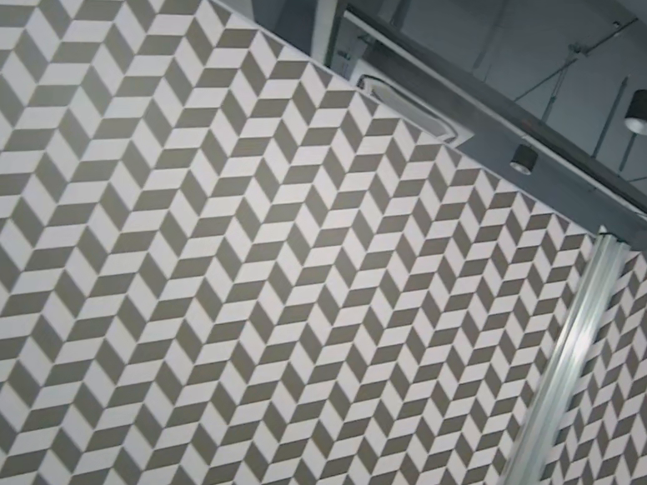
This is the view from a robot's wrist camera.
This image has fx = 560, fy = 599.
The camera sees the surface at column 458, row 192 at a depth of 60.0cm.
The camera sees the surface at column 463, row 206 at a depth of 60.2cm.
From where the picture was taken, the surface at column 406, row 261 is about 60.0cm away.
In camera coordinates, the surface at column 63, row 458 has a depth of 58.3cm.
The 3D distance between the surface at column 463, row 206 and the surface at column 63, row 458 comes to 44.2cm.
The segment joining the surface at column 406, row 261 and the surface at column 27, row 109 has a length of 35.5cm.
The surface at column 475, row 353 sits 61.2cm from the camera.
